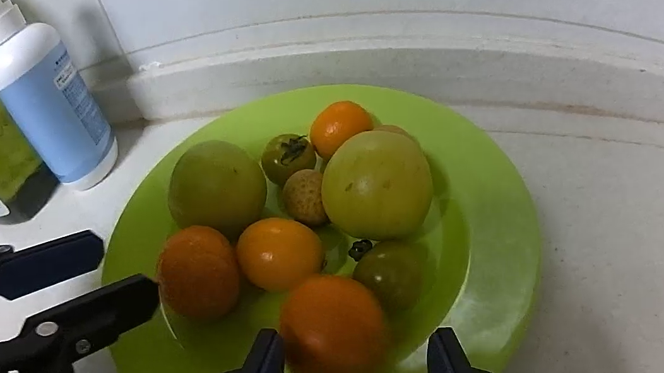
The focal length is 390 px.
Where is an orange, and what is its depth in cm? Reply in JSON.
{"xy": [278, 250], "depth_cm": 15.8}
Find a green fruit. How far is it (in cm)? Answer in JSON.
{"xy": [218, 188], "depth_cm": 17.0}
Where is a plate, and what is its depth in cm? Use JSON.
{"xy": [481, 230], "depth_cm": 17.3}
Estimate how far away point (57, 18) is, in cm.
21.6
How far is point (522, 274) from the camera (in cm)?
15.2
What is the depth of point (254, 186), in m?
0.178
